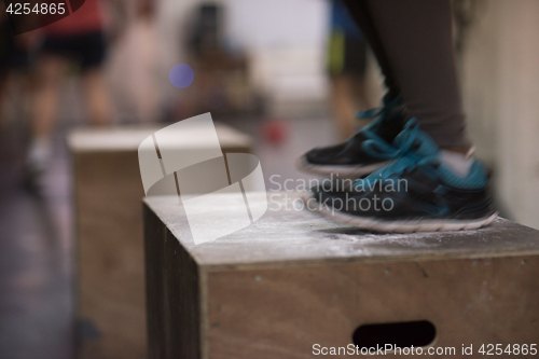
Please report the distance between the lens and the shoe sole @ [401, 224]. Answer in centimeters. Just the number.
126.8
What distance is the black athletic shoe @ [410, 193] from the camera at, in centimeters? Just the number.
126.6
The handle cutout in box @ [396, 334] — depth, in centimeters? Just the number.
134.5
